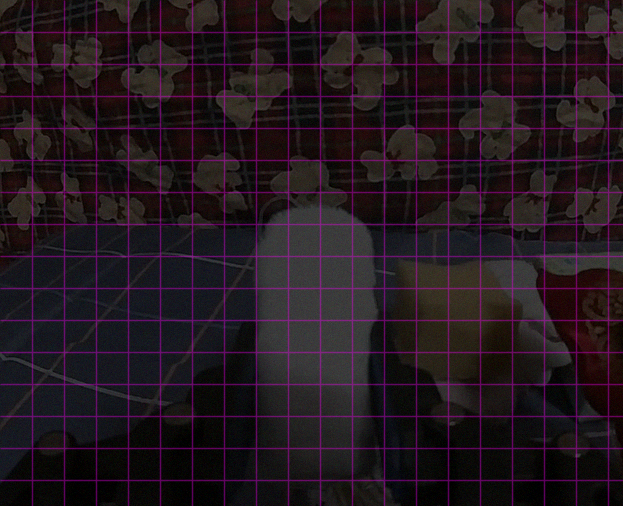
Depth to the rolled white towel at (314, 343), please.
About 10.0 centimetres.
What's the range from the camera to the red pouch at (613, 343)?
The camera is 11.9 centimetres from the red pouch at (613, 343).
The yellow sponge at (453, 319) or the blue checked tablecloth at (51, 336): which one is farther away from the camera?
The blue checked tablecloth is the more distant one.
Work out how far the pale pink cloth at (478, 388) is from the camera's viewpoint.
19.6 centimetres from the camera.
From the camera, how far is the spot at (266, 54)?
I'd estimate 36.5 centimetres.
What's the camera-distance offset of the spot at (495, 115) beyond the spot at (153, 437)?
29.7 centimetres, approximately.
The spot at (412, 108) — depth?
It's about 37.7 centimetres away.
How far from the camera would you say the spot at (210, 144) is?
It's about 41.6 centimetres away.
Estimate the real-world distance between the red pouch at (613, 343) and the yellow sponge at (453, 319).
It's about 7.9 centimetres.
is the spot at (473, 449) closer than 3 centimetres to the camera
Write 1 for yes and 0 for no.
0
